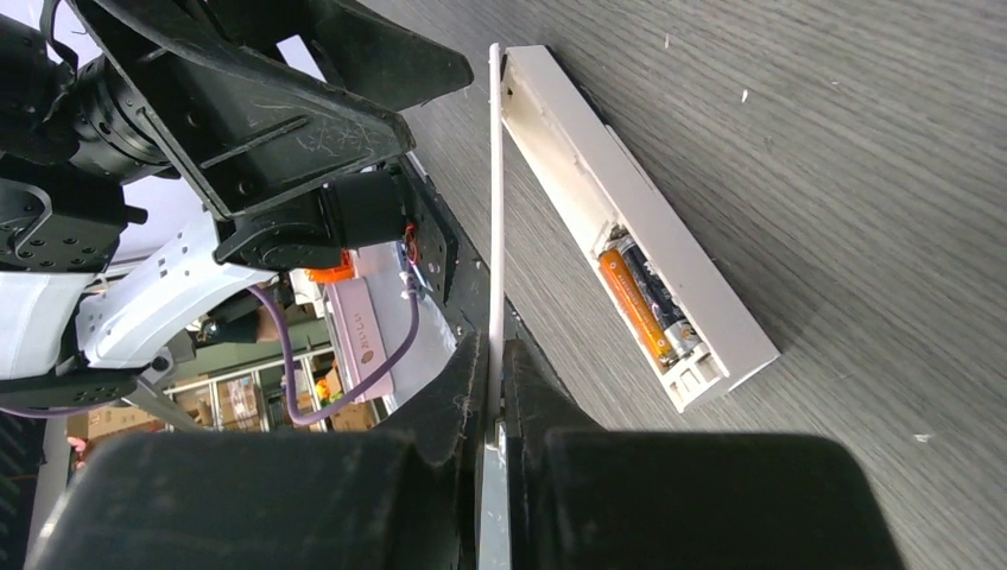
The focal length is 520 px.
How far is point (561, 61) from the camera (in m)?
0.21
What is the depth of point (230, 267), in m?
0.38
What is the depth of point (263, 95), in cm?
19.1
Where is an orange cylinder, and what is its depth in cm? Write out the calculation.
Pixel: (613, 267)
Opposite edges: (604, 253), (668, 366)
Size in the image = √((668 - 604)² + (366 - 253)²) = 130 px
Actual size ≈ 4.2 cm
Distance = focal length × actual size / size in the image = 520 × 4.2 / 130 = 16.8 cm
